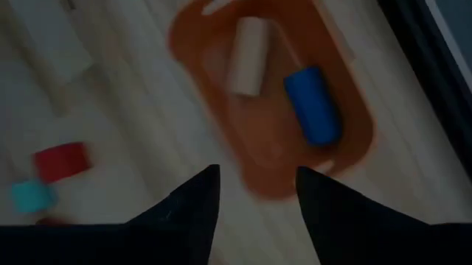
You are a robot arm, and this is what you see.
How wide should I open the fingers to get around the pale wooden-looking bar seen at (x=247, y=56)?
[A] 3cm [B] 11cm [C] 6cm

A

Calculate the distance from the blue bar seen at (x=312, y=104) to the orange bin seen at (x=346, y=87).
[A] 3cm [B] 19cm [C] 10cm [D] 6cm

A

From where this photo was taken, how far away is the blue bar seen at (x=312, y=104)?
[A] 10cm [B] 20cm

B

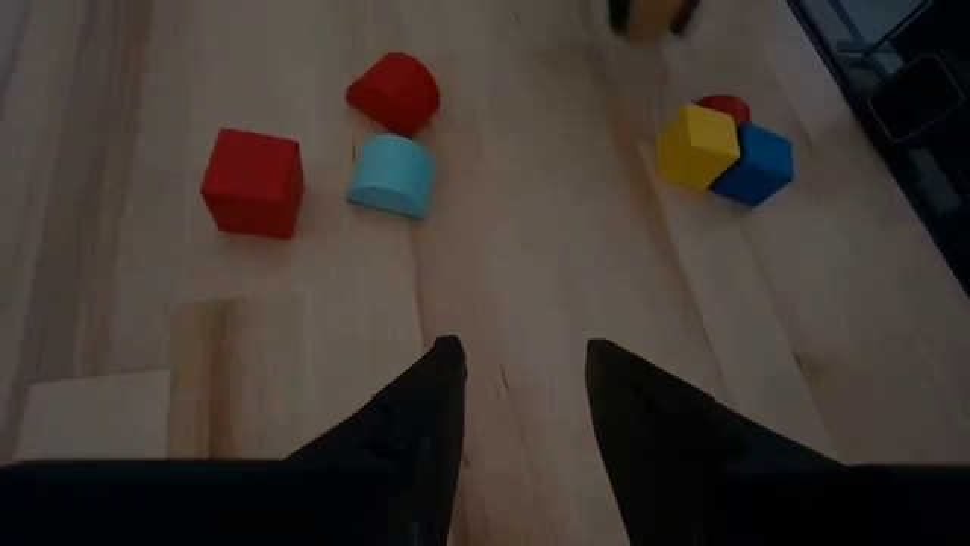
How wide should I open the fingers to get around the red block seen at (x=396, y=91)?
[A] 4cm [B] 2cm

A

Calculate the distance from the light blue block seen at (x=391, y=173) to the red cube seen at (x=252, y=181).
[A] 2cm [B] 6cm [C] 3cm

B

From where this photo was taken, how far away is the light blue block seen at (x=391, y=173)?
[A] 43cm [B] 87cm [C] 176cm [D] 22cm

D

